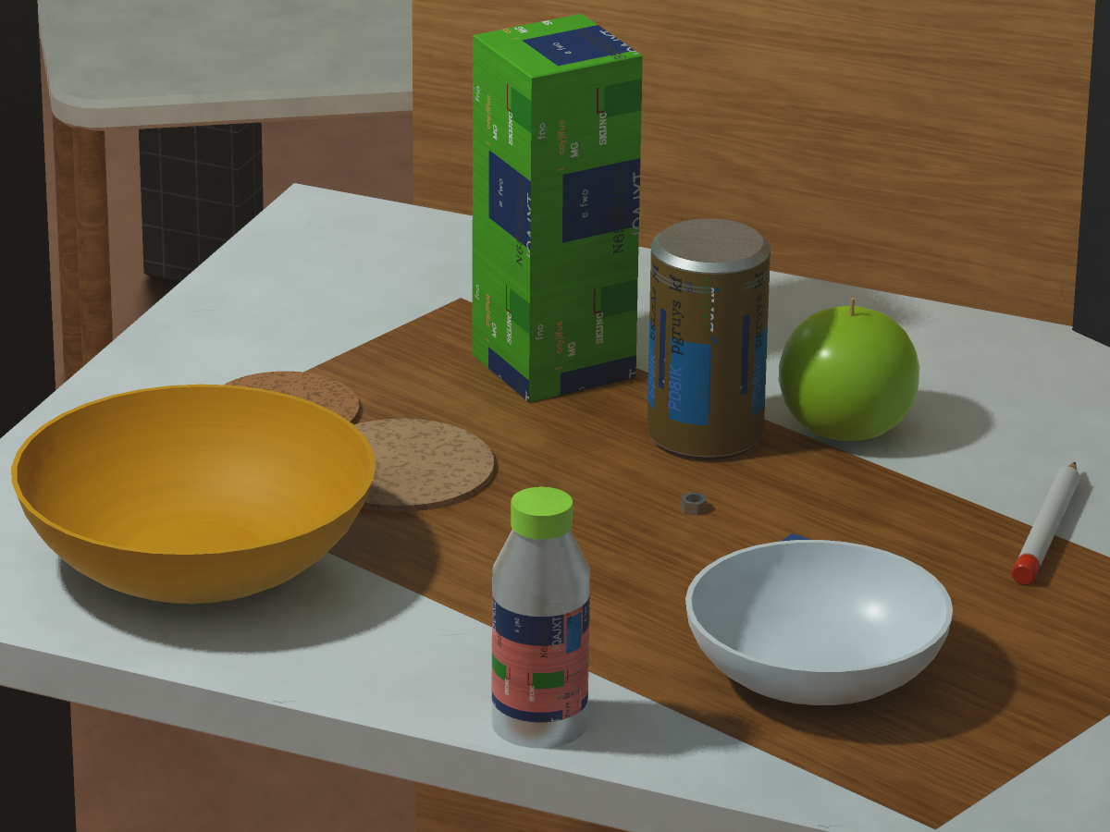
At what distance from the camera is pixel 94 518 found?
7.791ft

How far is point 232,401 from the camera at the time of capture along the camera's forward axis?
241.4 cm

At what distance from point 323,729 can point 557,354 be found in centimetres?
37.3

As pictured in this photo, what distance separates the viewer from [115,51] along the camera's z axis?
3.93 m

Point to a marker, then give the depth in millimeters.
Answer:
(1045, 525), 2379 millimeters

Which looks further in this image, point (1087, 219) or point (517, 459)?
point (517, 459)

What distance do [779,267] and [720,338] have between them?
0.51m

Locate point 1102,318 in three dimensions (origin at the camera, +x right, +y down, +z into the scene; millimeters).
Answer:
(281, -50, 2267)

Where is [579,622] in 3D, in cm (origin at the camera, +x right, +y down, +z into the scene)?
(1.2, 10.2, 217.2)

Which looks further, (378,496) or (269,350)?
(269,350)

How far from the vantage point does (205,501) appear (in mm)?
2403

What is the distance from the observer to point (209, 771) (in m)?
3.73

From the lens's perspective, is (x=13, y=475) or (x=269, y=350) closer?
(x=13, y=475)

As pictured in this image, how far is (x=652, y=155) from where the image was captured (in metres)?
2.93

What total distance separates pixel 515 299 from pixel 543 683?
15.39 inches

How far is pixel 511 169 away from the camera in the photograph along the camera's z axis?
8.145 feet

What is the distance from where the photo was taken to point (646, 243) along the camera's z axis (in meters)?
2.96

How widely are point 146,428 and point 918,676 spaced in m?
0.45
